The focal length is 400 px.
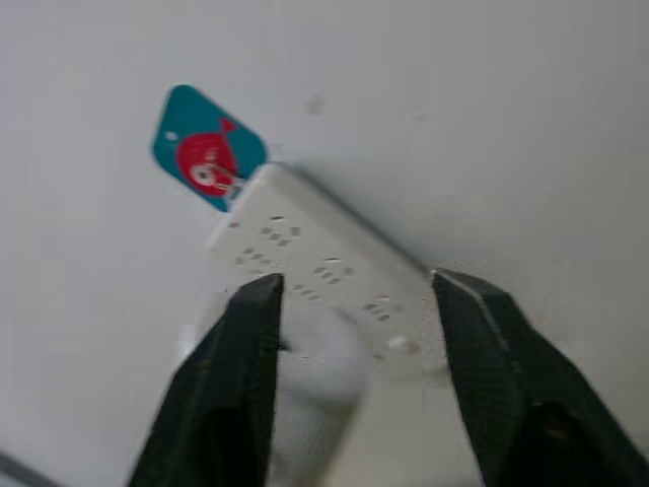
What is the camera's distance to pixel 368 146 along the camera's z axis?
8.78 inches

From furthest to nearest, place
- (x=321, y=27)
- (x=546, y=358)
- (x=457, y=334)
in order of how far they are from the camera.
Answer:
1. (x=321, y=27)
2. (x=457, y=334)
3. (x=546, y=358)

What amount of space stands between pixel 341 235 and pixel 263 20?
118mm

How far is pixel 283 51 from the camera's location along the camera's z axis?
0.676ft

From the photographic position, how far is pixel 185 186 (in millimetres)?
261

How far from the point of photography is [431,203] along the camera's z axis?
234mm

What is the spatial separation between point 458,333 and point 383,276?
0.466 ft

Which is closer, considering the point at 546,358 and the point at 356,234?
the point at 546,358

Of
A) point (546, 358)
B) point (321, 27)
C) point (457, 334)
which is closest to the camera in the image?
point (546, 358)

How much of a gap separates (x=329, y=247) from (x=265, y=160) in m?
0.07

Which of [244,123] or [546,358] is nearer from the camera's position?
[546,358]

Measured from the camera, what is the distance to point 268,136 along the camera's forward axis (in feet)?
0.76

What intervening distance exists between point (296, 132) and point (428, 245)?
0.344 ft

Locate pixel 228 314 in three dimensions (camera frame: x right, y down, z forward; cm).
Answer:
(-1.8, 1.3, 7.6)

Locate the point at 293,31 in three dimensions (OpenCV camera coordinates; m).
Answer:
(-0.016, -0.108, 0.201)

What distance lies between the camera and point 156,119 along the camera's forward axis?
0.24 m

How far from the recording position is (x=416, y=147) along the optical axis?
0.718 ft

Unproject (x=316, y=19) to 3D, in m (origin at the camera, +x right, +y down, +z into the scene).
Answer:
(-0.004, -0.112, 0.196)

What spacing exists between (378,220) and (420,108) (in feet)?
0.23

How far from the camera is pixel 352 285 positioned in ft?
0.77

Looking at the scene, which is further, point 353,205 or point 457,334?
point 353,205

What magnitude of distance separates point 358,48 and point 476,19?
0.185ft

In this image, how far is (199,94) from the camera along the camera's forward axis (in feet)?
0.74
